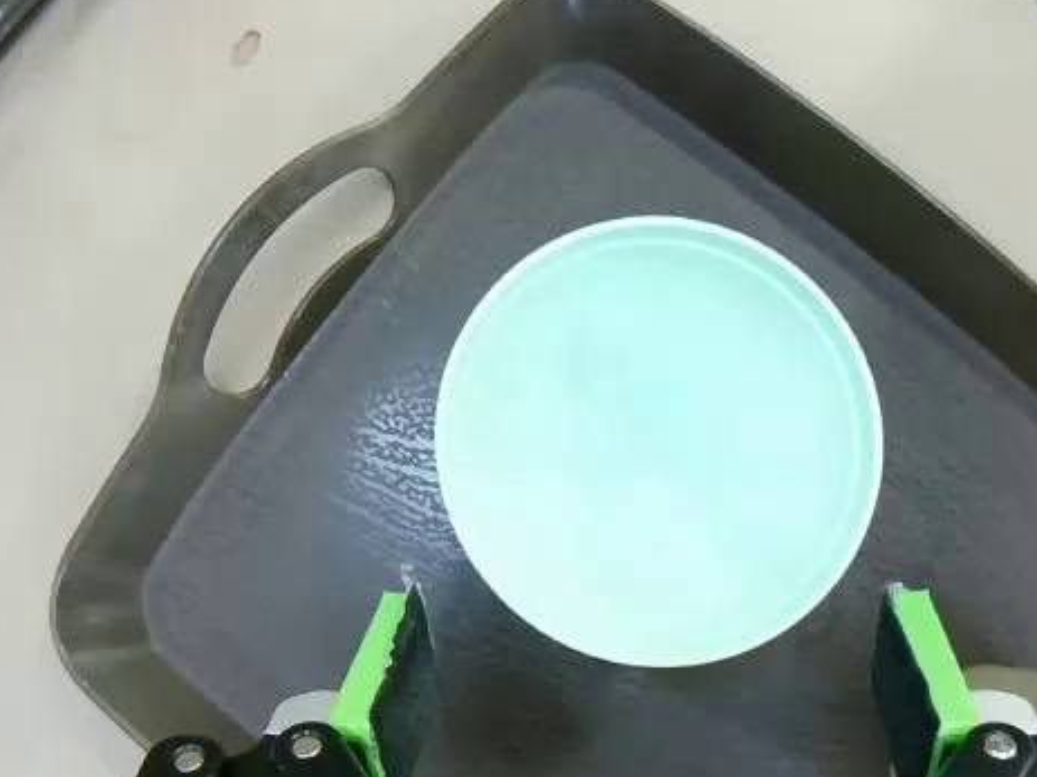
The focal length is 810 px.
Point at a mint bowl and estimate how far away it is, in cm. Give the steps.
Pixel: (657, 440)
Edges: (658, 216), (658, 666)
Span in pixels = 666 - 216 = 450 px
True span ~ 11.1 cm
Depth = focal length * true span / span in pixels = 810 * 11.1 / 450 = 20.0 cm
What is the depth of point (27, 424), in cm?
22.7
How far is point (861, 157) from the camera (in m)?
0.252
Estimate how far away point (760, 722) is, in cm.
24.0
